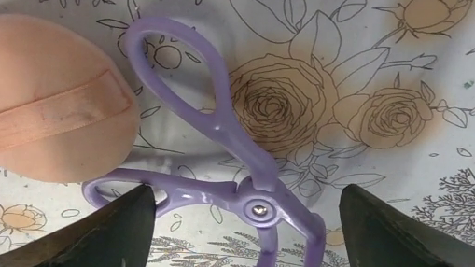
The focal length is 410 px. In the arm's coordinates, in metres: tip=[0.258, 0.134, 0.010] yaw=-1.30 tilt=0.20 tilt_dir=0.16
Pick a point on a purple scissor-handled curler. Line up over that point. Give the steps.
Purple scissor-handled curler: pixel (260, 178)
Where the gripper would land: (247, 190)
Offset right in the picture ≈ 0.005 m
Offset up in the picture ≈ 0.016 m
Picture right, in the arm's axes = (cos(yaw), sin(yaw)) = (cos(-1.30), sin(-1.30)) = (0.267, -0.964)
Picture up, in the arm's axes = (-sin(yaw), cos(yaw)) = (0.964, 0.267)
Move = offset right × picture right + offset up × picture up = 0.005 × (0.267, -0.964) + 0.016 × (0.964, 0.267) = (0.017, -0.001) m
New position = tip + move = (0.258, 0.134) + (0.017, -0.001) = (0.275, 0.133) m
Distance to move = √(0.017² + (-0.001)²) = 0.017 m
Lined up to begin with (within 0.02 m)? 0.017 < 0.02, so yes
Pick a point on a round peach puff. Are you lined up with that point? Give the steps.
Round peach puff: pixel (31, 109)
Where the gripper would land: (247, 190)
Offset right in the picture ≈ -0.063 m
Offset up in the picture ≈ 0.042 m
Picture right, in the arm's axes = (cos(yaw), sin(yaw)) = (cos(-1.30), sin(-1.30)) = (0.267, -0.964)
Picture up, in the arm's axes = (-sin(yaw), cos(yaw)) = (0.964, 0.267)
Move = offset right × picture right + offset up × picture up = -0.063 × (0.267, -0.964) + 0.042 × (0.964, 0.267) = (0.024, 0.072) m
New position = tip + move = (0.258, 0.134) + (0.024, 0.072) = (0.282, 0.206) m
Distance to move = √(0.024² + 0.072²) = 0.076 m
Lined up (within 0.02 m)? 0.076 ≥ 0.02, so no
